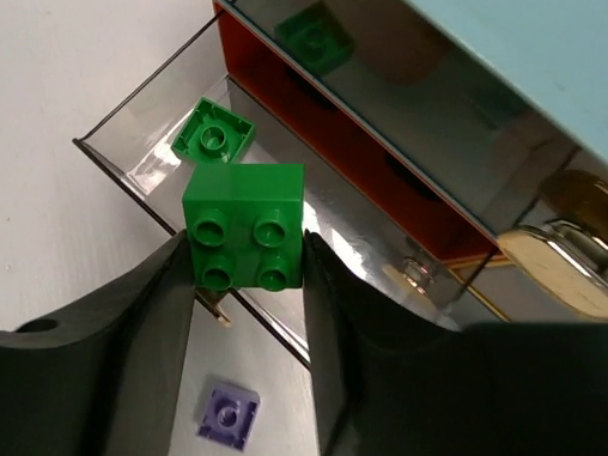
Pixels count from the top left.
narrower than 7 cm, the purple lego at pixel x=233, y=405?
(A) No
(B) Yes
(B) Yes
Report the point-to-point distance between the purple lego at pixel x=233, y=405 and the drawer at pixel x=129, y=144.
(A) 17.6 cm
(B) 27.4 cm
(A) 17.6 cm
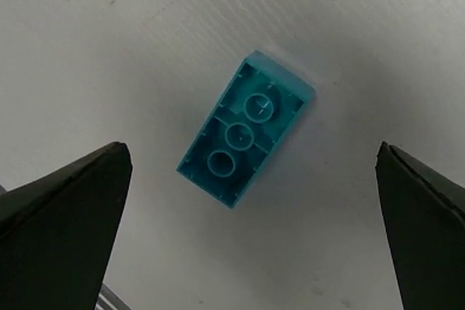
narrower than 6.9 cm, the cyan-blue lego at pixel x=265, y=96?
(A) Yes
(B) No
(A) Yes
